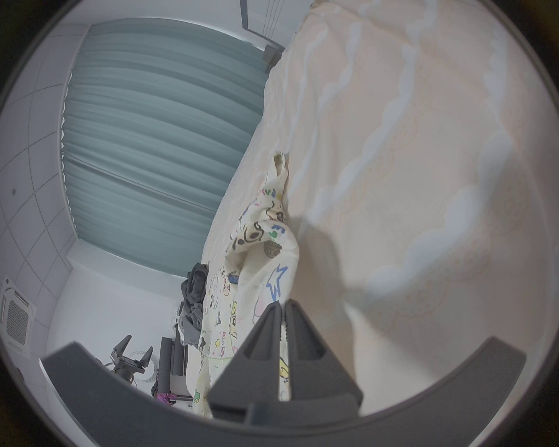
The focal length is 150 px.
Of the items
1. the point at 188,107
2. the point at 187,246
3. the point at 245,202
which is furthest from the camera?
the point at 187,246

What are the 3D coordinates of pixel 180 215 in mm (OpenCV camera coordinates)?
(-1224, -98, 1668)

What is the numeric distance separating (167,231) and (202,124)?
144.1 centimetres

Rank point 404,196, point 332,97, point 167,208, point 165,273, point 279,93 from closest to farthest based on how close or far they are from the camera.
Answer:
1. point 404,196
2. point 332,97
3. point 279,93
4. point 167,208
5. point 165,273

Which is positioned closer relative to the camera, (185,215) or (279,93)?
(279,93)

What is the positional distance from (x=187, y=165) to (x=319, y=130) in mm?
1617

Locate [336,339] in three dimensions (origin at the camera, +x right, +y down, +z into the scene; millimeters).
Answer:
(35, 72, 76)

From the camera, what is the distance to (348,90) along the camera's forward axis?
0.104 m

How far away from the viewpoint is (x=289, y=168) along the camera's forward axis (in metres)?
0.207

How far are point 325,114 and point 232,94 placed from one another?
1.429 meters

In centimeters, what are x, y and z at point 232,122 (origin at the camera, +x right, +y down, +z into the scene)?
(-42.2, -92.2, 118.4)

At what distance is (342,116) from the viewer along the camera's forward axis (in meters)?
0.112

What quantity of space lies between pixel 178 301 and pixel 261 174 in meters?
2.836

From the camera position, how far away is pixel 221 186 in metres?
1.566

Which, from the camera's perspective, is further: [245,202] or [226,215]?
[226,215]

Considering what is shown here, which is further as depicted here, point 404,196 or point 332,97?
point 332,97

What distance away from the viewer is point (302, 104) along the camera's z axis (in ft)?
0.569

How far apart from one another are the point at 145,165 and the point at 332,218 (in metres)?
1.894

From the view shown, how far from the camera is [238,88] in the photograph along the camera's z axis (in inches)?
39.76

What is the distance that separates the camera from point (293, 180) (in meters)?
0.188

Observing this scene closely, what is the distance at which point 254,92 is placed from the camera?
105.8 cm

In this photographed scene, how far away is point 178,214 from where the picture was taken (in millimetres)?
1651

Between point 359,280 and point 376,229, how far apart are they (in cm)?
3.0
